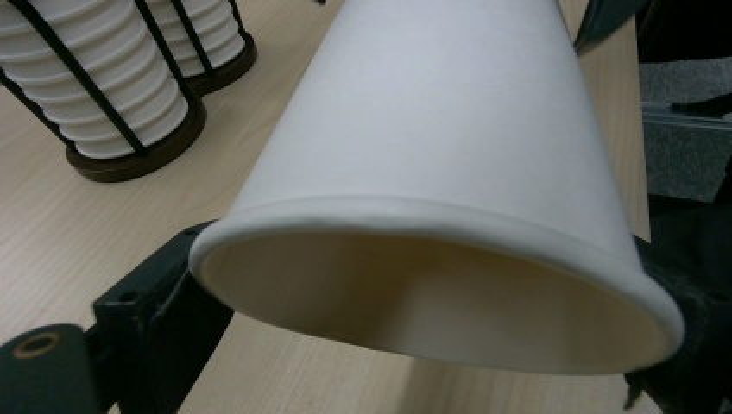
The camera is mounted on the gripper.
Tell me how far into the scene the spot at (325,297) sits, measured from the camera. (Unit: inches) about 4.3 in
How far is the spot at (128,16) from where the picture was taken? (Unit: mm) about 215 mm
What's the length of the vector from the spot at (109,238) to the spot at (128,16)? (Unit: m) about 0.131 m
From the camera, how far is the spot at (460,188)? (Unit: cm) about 5.0 cm
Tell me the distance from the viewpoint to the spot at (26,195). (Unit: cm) about 25.3 cm
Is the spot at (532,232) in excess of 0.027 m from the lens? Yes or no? yes
